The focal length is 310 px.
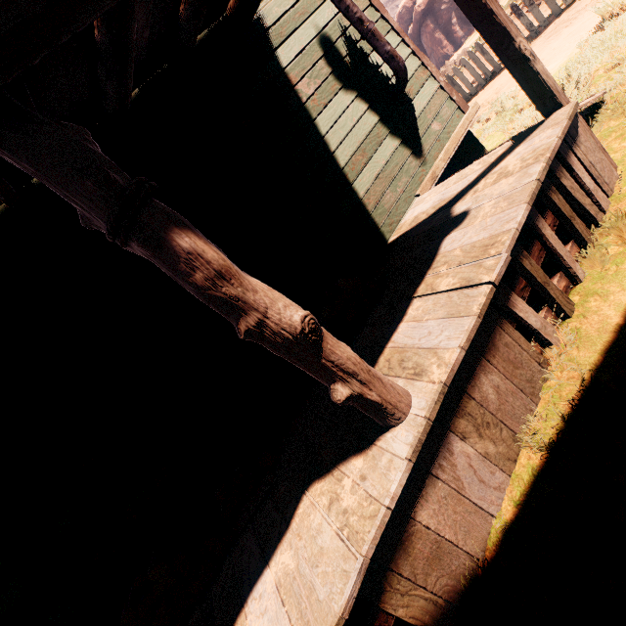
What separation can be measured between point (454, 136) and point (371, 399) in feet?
15.2

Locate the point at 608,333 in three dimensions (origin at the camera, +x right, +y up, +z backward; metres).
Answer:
(2.03, -0.14, -2.15)

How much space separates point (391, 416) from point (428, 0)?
92.2 ft

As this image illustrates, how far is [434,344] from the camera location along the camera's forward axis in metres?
2.09

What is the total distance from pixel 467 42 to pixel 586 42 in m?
18.8

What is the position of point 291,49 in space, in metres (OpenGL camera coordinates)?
(-0.26, 3.29, -3.91)

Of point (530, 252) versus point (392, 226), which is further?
point (392, 226)

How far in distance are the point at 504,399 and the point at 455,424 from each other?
46 centimetres

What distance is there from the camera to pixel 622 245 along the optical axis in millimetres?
2420

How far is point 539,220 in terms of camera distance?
2.40m

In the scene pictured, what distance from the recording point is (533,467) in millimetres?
1997

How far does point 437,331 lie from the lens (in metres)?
2.17

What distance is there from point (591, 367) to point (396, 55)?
4191mm

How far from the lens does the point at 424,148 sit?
4.60 metres

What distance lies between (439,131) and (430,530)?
5.11 metres

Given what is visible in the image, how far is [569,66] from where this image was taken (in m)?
4.91

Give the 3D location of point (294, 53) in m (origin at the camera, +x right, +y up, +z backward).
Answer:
(-0.23, 3.25, -3.91)

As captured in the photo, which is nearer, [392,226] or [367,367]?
[367,367]

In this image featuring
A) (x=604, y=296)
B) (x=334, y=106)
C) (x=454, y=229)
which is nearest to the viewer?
(x=604, y=296)

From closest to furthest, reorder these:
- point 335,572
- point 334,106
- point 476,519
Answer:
point 335,572, point 476,519, point 334,106

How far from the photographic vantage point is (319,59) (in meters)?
4.05

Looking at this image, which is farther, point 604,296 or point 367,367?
point 604,296

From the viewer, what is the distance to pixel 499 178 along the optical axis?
111 inches
